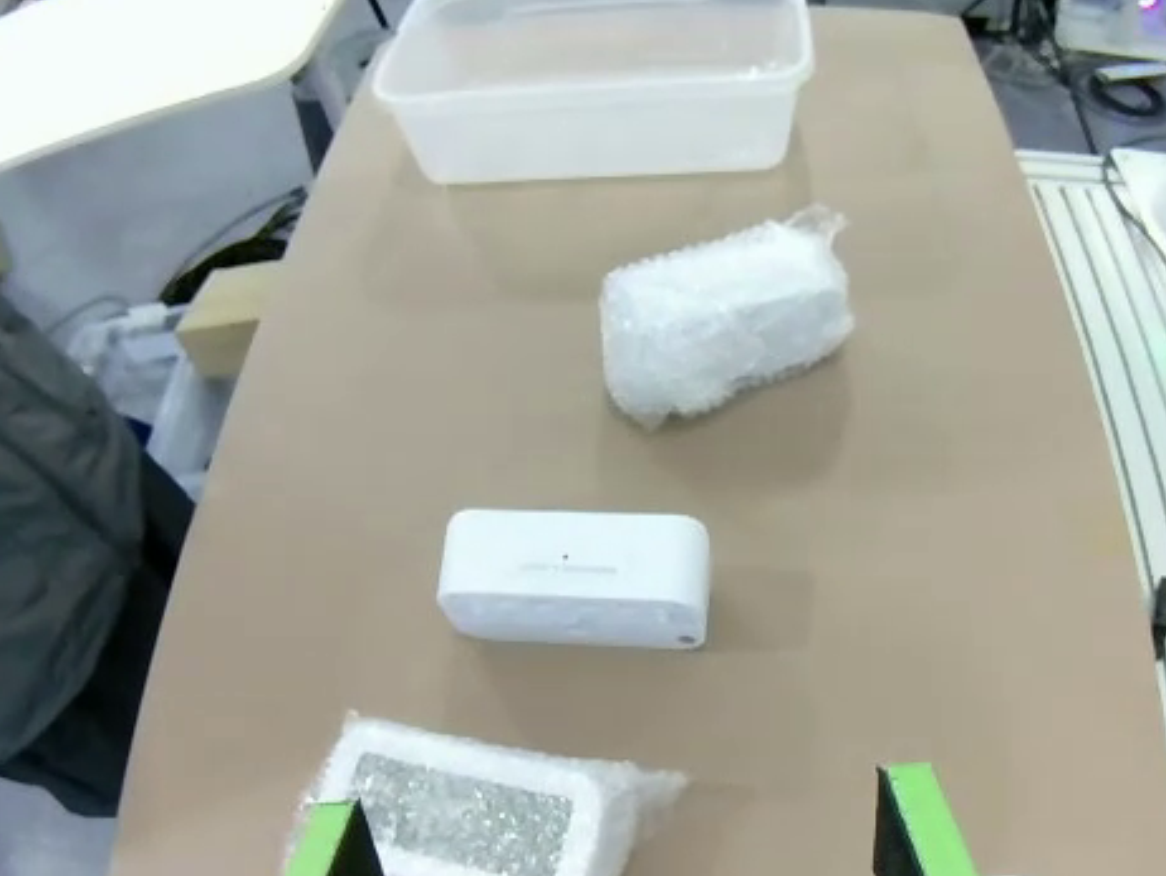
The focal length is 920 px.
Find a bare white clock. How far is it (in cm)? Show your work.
Position in the image: (576, 576)
Opposite edges: (440, 574), (710, 582)
Size in pixels = sqrt((710 - 440)^2 + (582 - 574)^2) = 270 px
Actual size: about 13.3 cm
Depth = focal length * actual size / size in pixels = 920 * 13.3 / 270 = 45.3 cm
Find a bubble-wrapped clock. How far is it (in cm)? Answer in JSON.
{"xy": [488, 824], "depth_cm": 40.2}
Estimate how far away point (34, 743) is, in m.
0.72
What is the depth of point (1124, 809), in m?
0.42
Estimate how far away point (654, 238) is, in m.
0.65
